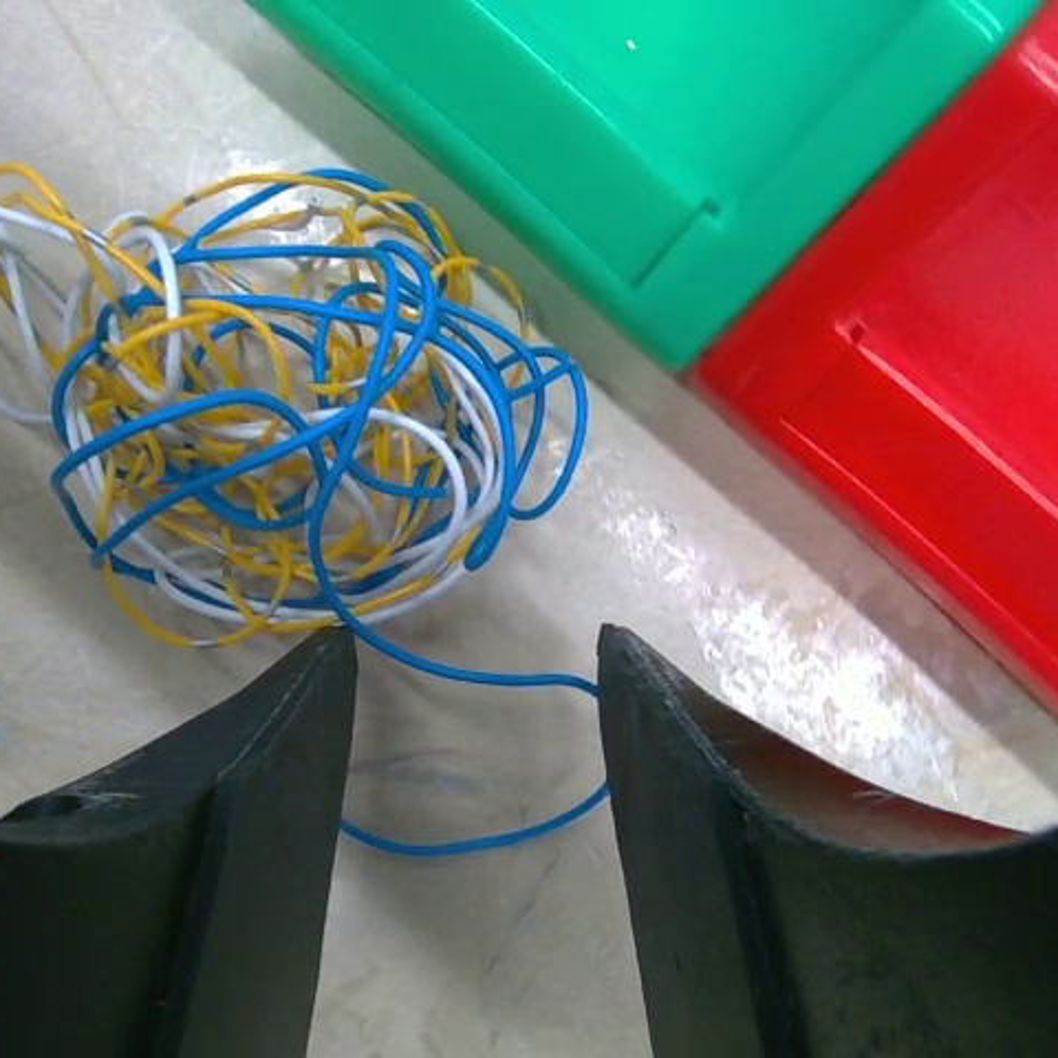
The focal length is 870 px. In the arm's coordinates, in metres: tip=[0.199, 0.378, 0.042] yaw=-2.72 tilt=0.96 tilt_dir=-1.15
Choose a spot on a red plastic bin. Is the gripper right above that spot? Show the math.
Red plastic bin: pixel (953, 364)
Going straight down, the gripper lands at: (474, 641)
Offset right in the picture ≈ 0.099 m
Offset up in the picture ≈ 0.057 m
Picture right, in the arm's axes = (cos(yaw), sin(yaw)) = (cos(-2.72), sin(-2.72)) = (-0.912, -0.409)
Picture up, in the arm's axes = (-sin(yaw), cos(yaw)) = (0.409, -0.912)
Move = offset right × picture right + offset up × picture up = 0.099 × (-0.912, -0.409) + 0.057 × (0.409, -0.912) = (-0.067, -0.092) m
Target = tip + move = (0.199, 0.378) + (-0.067, -0.092) = (0.132, 0.286) m
Distance to move = √((-0.067)² + (-0.092)²) = 0.114 m
Lined up (within 0.02 m)? 0.114 ≥ 0.02, so no
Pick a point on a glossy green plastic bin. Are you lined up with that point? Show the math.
Glossy green plastic bin: pixel (668, 144)
Going straight down, the gripper lands at: (474, 641)
Offset right in the picture ≈ 0.030 m
Offset up in the picture ≈ 0.080 m
Picture right, in the arm's axes = (cos(yaw), sin(yaw)) = (cos(-2.72), sin(-2.72)) = (-0.912, -0.409)
Picture up, in the arm's axes = (-sin(yaw), cos(yaw)) = (0.409, -0.912)
Move = offset right × picture right + offset up × picture up = 0.030 × (-0.912, -0.409) + 0.080 × (0.409, -0.912) = (0.005, -0.085) m
Target = tip + move = (0.199, 0.378) + (0.005, -0.085) = (0.204, 0.293) m
Distance to move = √(0.005² + (-0.085)²) = 0.085 m
Lined up (within 0.02 m)? 0.085 ≥ 0.02, so no
